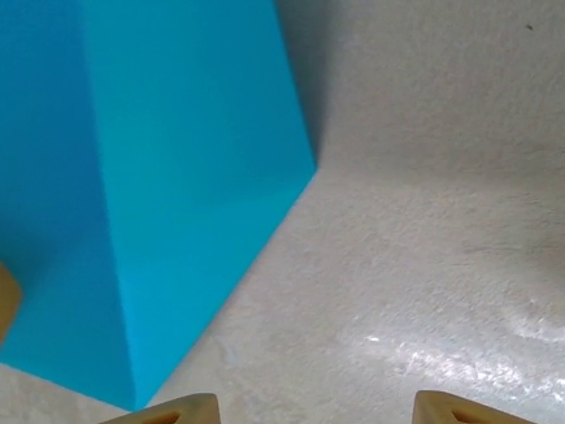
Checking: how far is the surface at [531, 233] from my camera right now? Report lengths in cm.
Around 10.7 cm.
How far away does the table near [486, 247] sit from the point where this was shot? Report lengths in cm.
It's 11.5 cm away.
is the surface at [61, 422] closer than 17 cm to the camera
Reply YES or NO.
NO
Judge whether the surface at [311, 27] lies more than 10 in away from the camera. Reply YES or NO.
NO
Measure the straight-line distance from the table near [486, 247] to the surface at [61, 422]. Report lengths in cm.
Just about 26.3 cm.
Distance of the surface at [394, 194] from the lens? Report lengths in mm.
About 126 mm from the camera.
